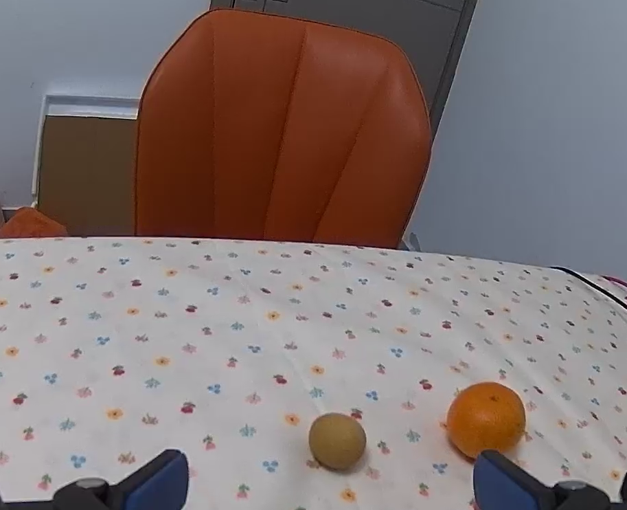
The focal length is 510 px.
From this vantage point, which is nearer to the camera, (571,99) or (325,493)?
(325,493)

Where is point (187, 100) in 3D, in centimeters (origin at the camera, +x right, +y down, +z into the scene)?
(-20.2, -25.4, 78.8)

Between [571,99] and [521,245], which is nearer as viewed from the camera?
[571,99]

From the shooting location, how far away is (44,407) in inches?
8.79

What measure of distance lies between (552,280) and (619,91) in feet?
2.88

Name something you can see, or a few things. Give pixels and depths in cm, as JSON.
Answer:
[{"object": "small fruit", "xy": [337, 440], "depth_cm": 22.5}, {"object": "tabletop", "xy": [66, 358], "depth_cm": 25.8}]

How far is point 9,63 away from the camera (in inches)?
55.69

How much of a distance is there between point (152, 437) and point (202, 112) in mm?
679

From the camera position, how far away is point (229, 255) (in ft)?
1.28

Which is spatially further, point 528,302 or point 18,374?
point 528,302

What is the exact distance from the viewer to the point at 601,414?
0.31 meters

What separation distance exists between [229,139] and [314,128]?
14.9 cm

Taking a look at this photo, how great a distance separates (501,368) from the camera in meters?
0.33

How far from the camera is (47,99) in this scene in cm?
151.6

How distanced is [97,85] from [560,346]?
163.7 cm

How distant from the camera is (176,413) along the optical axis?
0.24 meters

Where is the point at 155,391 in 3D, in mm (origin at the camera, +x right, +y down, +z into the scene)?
(-83, 69, 252)

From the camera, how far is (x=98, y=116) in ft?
4.88
